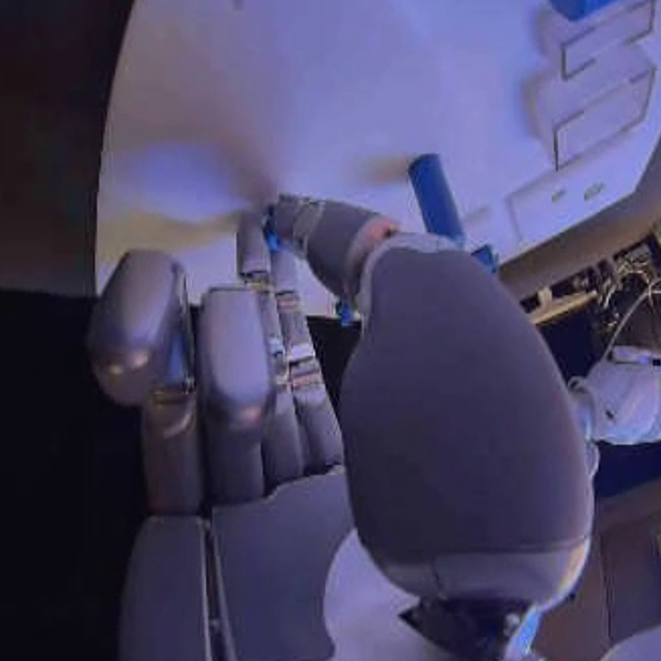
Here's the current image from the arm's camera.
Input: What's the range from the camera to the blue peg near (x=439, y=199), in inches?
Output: 4.0 in
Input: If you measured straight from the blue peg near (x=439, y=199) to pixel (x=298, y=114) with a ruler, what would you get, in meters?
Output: 0.063 m
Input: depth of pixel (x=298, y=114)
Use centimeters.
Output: 8.6 cm
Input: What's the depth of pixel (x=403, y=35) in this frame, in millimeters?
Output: 66 mm
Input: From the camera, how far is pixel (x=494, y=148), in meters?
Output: 0.118 m
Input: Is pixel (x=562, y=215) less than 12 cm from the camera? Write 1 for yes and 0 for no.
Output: 0
